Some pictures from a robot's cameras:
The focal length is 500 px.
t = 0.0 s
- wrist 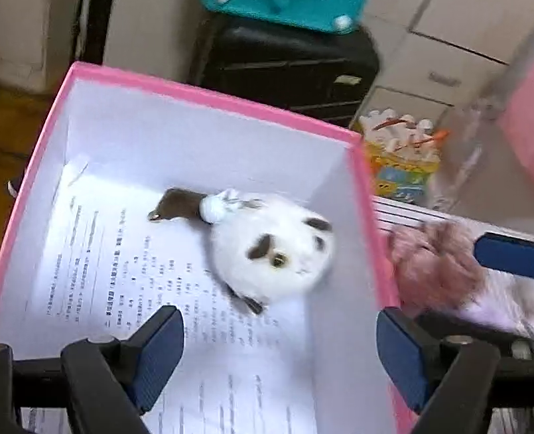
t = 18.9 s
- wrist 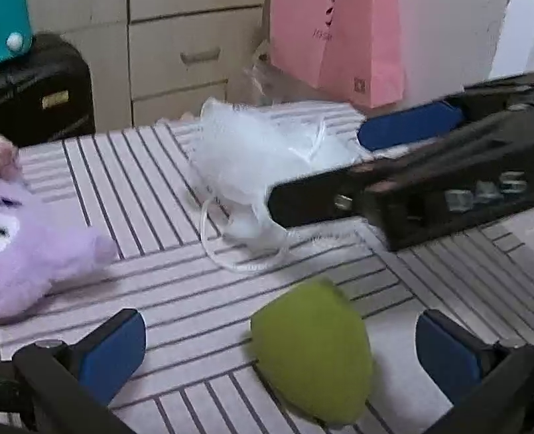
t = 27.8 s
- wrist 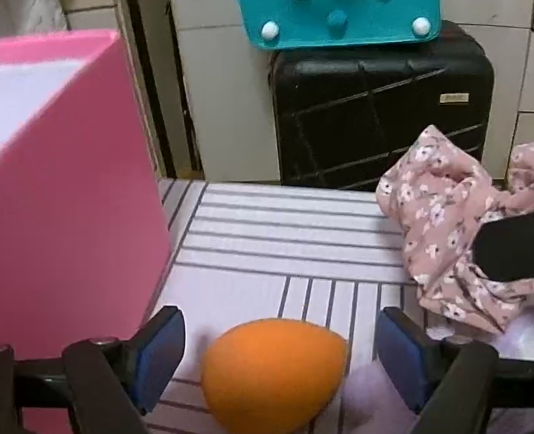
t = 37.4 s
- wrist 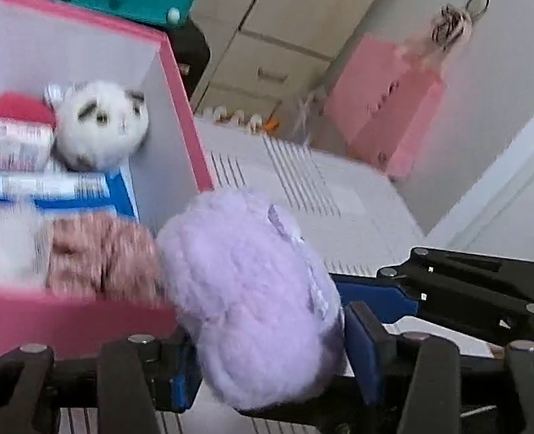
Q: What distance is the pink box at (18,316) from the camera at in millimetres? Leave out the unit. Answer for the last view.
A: 190
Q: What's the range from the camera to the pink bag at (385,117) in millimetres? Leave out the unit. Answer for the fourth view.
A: 1143
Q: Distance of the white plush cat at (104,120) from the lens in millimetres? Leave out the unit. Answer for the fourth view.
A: 361
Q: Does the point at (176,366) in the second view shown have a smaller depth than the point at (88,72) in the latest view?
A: yes
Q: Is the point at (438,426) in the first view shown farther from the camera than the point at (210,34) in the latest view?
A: no
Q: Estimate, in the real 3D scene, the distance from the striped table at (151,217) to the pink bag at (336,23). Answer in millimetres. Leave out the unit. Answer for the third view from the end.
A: 671
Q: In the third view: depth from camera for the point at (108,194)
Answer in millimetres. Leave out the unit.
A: 170
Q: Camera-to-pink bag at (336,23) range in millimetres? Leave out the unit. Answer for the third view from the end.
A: 806
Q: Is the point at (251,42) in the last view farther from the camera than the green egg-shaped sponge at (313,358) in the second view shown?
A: yes
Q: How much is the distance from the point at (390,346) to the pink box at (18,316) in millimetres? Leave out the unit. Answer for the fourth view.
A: 157
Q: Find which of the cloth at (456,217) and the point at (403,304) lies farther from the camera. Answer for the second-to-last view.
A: point at (403,304)
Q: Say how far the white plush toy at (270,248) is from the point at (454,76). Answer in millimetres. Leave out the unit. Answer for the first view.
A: 1127
